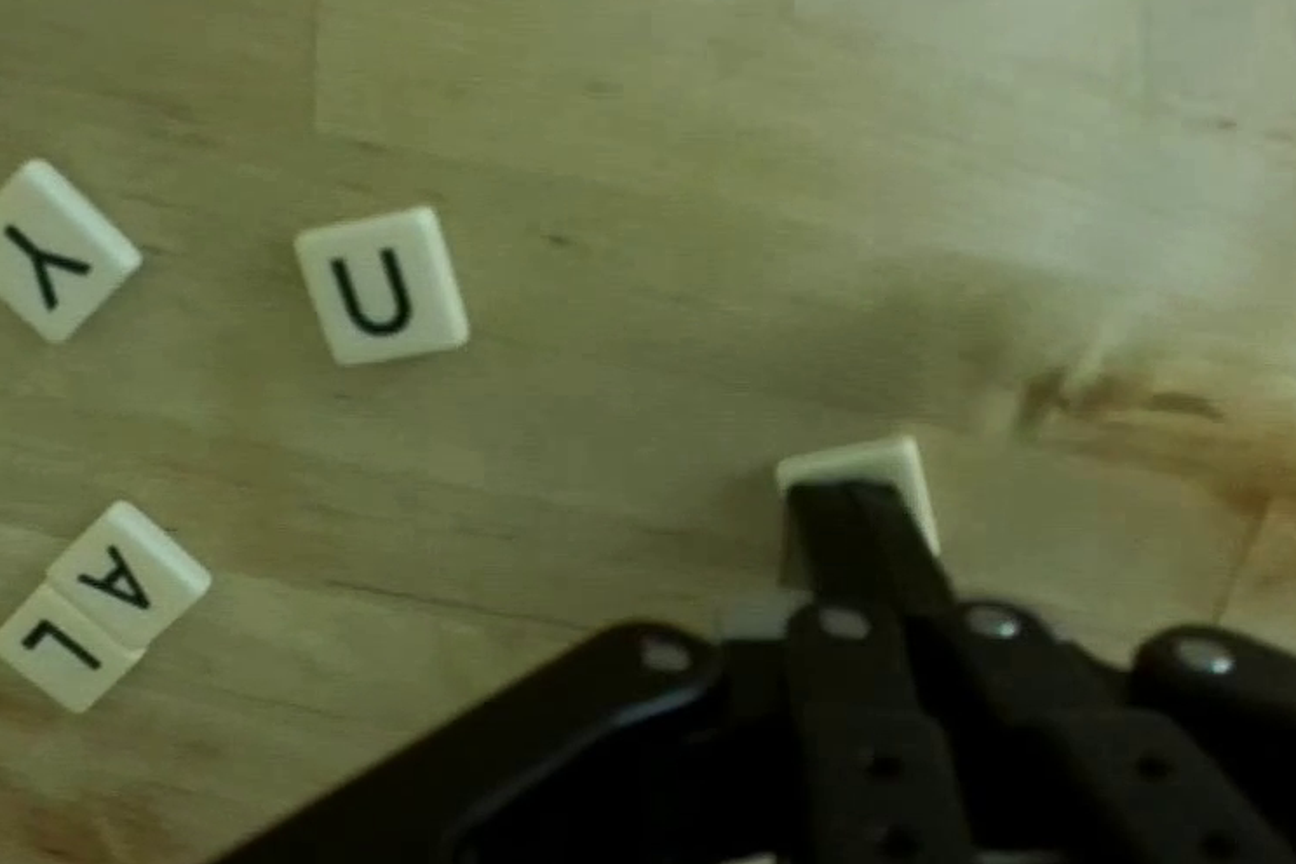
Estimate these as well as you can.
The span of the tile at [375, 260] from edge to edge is 0.8 inches.
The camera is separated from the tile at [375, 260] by 6.5 inches.
